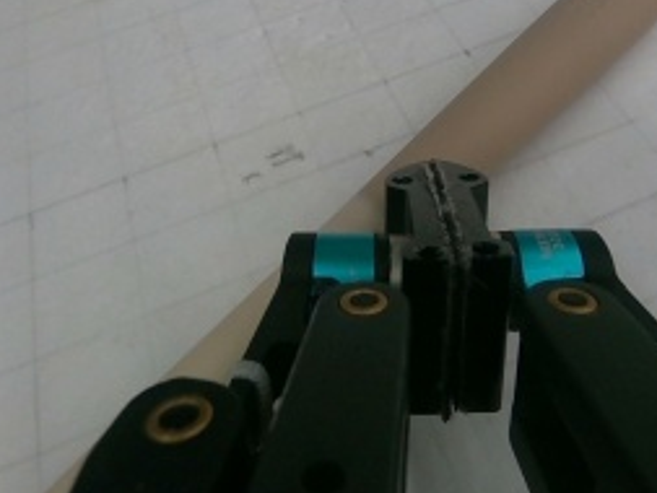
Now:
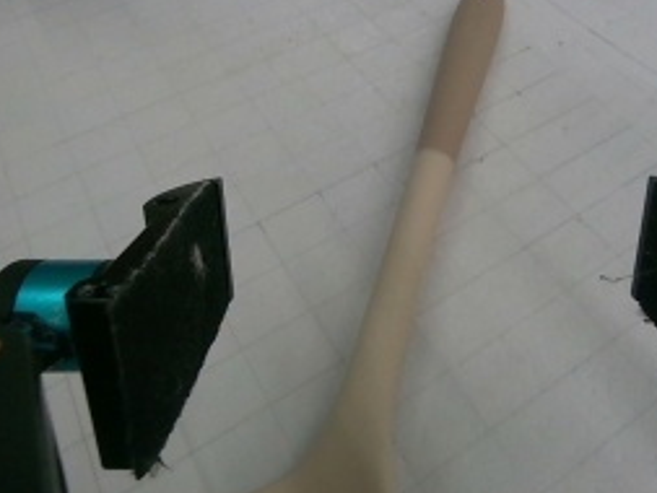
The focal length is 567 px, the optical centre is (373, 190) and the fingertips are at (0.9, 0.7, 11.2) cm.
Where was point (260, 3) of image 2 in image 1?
out of view
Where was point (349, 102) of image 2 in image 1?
[222, 48]
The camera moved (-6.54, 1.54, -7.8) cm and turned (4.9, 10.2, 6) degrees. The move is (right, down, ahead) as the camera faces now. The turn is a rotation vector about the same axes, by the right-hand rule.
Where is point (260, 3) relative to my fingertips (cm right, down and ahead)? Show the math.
In image 1: out of view, so can't triangulate
Depth ≈ 27.8 cm
Right of the camera = (x - centre x) * depth / focal length = (260 - 373) * 27.8 / 567 = -5.5 cm
Down from the camera = (y - centre y) * depth / focal length = (3 - 190) * 27.8 / 567 = -9.2 cm
Offset = (right, down, depth) - fingertips = (-5.5, -9.2, 27.8) - (0.9, 0.7, 11.2) = (-6.4, -9.9, 16.6) cm
Between the fingers? no
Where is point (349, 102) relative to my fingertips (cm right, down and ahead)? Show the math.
In image 1: (222, 48)
Lens distortion: small
Without the rotation = (222, 48) rotated by (-4.9, -10.2, -6) degrees = (98, 113)
Disparity in x = 98 - 349 = -251 px
Pixels from centre = 98 - 373 = -275 px
Depth = (focal length * move right - pixels from centre * move ahead) / disparity = (567 * (-6.54) - (-275) * (-7.8)) / (-251) = (-3708.18 - 2145) / (-251) = -5853.18 / (-251) = 23.3 cm
Right of the camera = (x - centre x) * depth / focal length = (349 - 373) * 23.3 / 567 = -1.0 cm
Down from the camera = (y - centre y) * depth / focal length = (102 - 190) * 23.3 / 567 = -3.6 cm
Offset = (right, down, depth) - fingertips = (-1.0, -3.6, 23.3) - (0.9, 0.7, 11.2) = (-1.9, -4.3, 12.1) cm
Between the fingers? no
